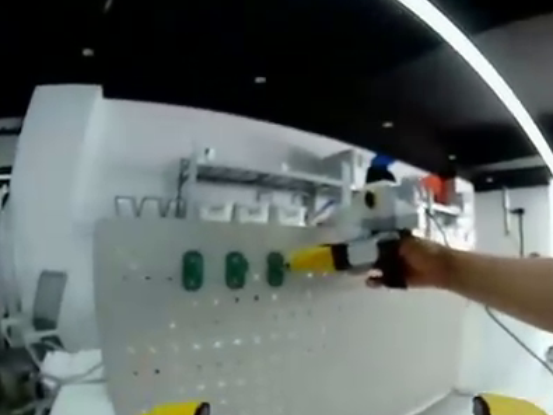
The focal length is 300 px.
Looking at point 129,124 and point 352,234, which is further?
point 129,124

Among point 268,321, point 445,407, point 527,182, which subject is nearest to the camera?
point 268,321

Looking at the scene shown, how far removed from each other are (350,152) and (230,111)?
133.6cm

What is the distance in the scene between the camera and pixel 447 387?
0.513 meters

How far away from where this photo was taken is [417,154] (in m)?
3.929

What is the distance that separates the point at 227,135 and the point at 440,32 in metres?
2.189

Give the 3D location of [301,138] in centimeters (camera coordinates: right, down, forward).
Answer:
(27.1, -81.7, 343.7)

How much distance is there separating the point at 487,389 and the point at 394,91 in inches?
110.32

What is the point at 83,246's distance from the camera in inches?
88.74

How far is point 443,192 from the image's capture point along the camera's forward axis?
4587mm

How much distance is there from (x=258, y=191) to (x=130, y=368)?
9.304 feet

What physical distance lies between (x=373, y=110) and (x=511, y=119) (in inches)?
70.28

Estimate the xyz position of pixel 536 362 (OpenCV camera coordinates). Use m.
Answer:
(0.777, 0.443, 0.546)

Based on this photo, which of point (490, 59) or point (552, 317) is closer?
point (552, 317)

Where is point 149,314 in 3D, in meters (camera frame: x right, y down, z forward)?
(-0.143, 0.107, 0.288)

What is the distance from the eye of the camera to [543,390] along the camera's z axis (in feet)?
1.261

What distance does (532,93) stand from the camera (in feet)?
6.936

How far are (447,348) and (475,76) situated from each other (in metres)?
2.764

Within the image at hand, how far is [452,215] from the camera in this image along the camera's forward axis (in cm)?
415.3

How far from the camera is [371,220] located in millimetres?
371

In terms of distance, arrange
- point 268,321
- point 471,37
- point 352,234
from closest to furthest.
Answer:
1. point 268,321
2. point 352,234
3. point 471,37

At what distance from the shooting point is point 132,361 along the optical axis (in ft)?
0.882

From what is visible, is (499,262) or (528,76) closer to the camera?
(499,262)
